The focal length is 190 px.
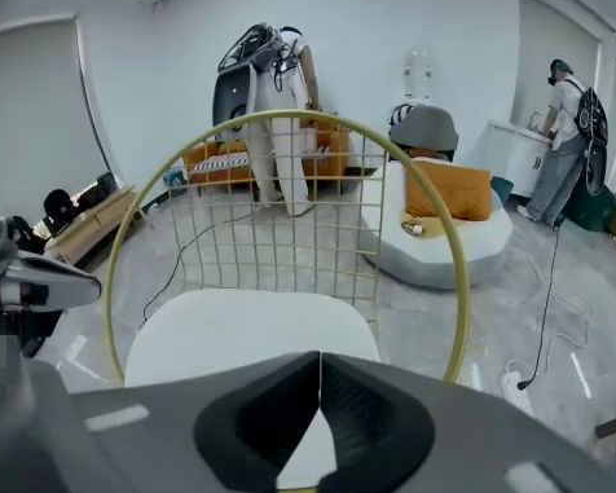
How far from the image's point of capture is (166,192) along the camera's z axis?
2.37 metres

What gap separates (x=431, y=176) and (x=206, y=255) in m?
1.55

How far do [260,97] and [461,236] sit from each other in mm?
1323

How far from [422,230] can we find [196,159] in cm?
233.3

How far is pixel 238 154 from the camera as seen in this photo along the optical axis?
1987 mm

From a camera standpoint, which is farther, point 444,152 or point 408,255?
point 444,152

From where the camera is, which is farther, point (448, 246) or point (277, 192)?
point (277, 192)

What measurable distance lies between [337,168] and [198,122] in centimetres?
204.7

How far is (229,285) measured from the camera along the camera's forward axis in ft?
3.35

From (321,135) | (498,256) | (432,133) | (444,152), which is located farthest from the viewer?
(321,135)

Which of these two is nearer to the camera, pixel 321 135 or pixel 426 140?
pixel 426 140

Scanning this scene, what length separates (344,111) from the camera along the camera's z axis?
184.8cm

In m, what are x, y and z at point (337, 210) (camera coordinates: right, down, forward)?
(0.234, -0.296, 1.557)

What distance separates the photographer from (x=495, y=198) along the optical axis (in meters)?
0.90

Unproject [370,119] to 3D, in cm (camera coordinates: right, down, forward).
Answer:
(64.6, -135.6, 182.3)

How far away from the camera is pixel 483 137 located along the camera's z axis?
1.52 metres

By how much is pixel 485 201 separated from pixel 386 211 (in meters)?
0.60

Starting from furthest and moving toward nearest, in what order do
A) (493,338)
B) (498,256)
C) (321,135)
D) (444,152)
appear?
1. (321,135)
2. (444,152)
3. (498,256)
4. (493,338)

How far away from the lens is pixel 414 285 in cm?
89.6

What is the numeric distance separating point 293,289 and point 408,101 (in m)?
1.95

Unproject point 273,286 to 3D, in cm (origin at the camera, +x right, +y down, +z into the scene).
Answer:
(-17.9, 20.7, 99.1)

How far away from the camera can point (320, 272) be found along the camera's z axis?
107.5cm

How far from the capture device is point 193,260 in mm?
1254
